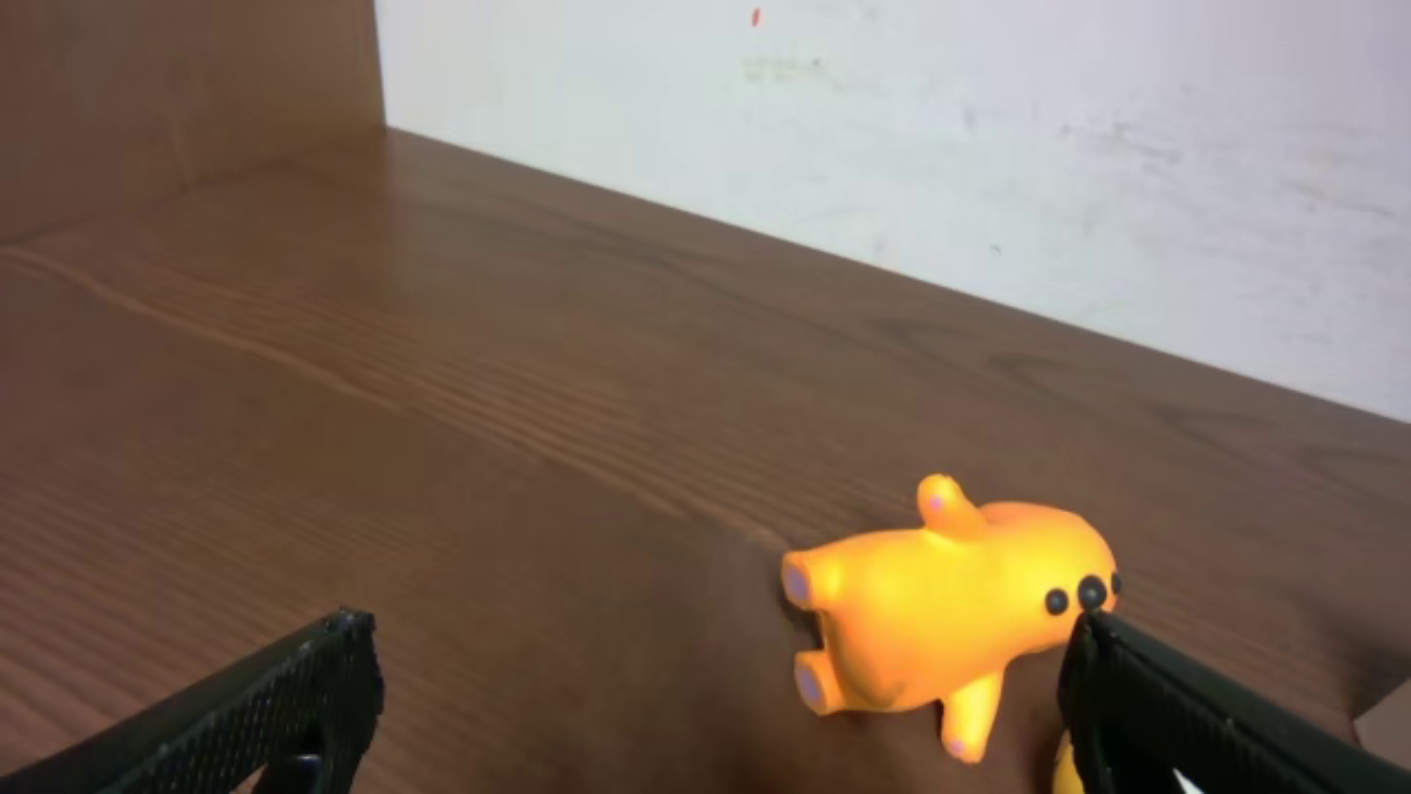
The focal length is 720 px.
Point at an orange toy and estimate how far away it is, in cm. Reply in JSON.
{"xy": [949, 596], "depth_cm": 24.5}
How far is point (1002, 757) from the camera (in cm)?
26.8
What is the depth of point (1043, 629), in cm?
26.1
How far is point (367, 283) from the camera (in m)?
0.468
